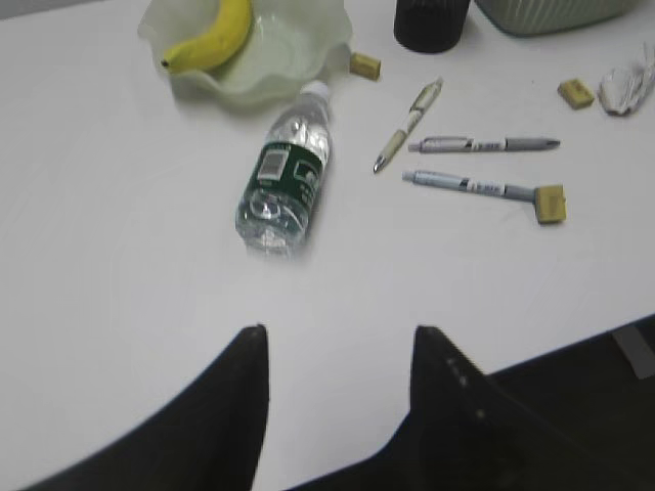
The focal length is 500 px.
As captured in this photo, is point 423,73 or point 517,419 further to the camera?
point 423,73

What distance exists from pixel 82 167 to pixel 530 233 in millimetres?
420

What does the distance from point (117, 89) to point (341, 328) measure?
357mm

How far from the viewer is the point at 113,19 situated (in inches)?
23.68

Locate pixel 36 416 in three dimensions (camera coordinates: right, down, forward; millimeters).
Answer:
(-210, 137, 365)

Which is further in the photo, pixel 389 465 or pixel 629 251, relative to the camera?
pixel 629 251

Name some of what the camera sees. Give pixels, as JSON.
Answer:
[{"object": "water bottle", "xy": [284, 176]}]

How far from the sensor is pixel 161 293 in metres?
0.416

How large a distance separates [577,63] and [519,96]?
0.088 m

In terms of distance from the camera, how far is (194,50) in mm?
490

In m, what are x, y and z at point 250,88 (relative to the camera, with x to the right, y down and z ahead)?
(-0.074, -0.131, 0.479)

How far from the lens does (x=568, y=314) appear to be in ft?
1.327

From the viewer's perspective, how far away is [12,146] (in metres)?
0.500

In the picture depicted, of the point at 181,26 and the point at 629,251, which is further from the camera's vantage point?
the point at 181,26

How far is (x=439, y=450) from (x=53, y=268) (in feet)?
1.373

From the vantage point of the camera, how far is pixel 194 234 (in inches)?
17.54

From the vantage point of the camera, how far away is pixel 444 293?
1.360 feet

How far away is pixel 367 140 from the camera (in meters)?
0.502
